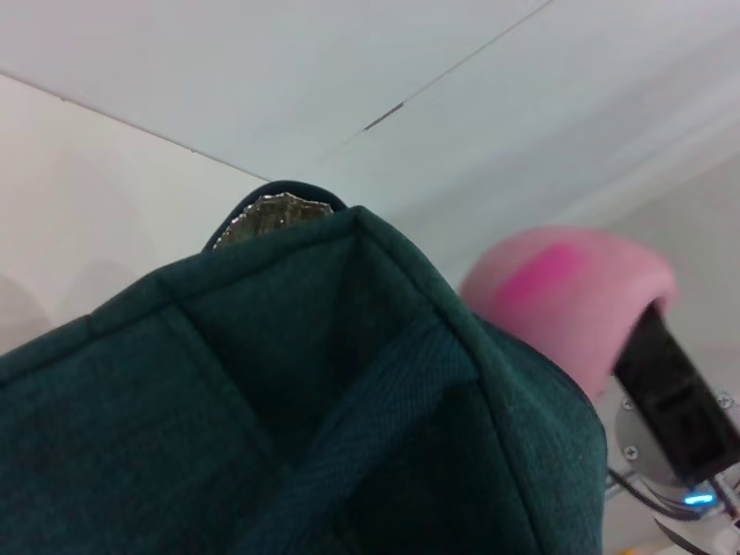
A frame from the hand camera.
Which of point (134, 200) and point (452, 249) is at the greater distance from the camera? Point (452, 249)
Tell me the distance from the camera to point (500, 186). Use centimetres. 93.2 centimetres
Which is closer to where the photo was taken from, point (161, 143) or point (500, 124)? Point (161, 143)
